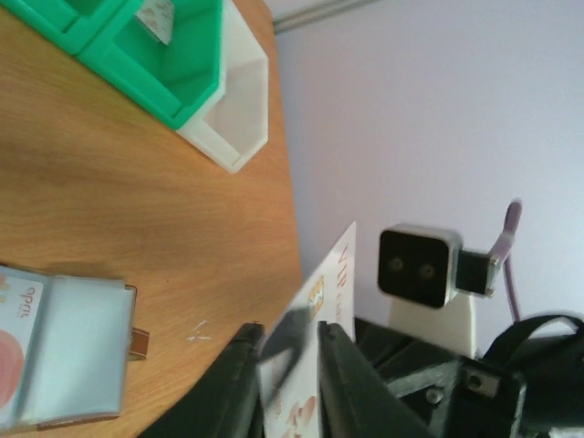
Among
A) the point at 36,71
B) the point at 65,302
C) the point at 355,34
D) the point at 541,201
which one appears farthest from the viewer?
the point at 355,34

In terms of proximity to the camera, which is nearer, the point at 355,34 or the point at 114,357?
the point at 114,357

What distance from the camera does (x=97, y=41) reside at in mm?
278

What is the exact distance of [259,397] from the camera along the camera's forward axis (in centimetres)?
8.7

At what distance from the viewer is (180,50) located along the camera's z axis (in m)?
0.405

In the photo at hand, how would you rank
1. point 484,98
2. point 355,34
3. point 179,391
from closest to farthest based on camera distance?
point 179,391
point 484,98
point 355,34

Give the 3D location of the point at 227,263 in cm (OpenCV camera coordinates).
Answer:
(-8.5, 6.5, 49.5)

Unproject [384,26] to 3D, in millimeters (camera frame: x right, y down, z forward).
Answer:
(205, -409, 762)

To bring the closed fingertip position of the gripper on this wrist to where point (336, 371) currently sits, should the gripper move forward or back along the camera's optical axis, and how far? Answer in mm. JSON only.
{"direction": "back", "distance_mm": 24}

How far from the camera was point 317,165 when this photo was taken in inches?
31.25

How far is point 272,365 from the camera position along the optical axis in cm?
9.2

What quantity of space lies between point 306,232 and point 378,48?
0.426 metres

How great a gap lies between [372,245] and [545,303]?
0.320 metres

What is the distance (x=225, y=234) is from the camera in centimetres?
50.0

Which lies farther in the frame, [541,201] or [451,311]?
[541,201]

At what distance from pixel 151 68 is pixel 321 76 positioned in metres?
0.495

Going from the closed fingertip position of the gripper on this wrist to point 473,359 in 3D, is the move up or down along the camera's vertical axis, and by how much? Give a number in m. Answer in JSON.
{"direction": "down", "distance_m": 0.042}

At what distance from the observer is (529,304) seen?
641mm

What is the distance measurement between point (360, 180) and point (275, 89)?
0.875 feet

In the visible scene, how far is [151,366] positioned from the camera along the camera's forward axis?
0.342 metres

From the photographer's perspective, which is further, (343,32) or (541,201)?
(343,32)

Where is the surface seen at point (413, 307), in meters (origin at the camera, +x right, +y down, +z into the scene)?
(0.073, 0.054, 0.208)

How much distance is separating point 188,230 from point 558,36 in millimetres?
734

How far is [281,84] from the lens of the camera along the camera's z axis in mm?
840

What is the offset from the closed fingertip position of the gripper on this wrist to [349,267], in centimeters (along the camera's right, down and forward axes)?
(2.1, -1.5, 3.2)

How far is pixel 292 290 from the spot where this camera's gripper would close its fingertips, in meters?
0.618

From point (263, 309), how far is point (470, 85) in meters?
0.581
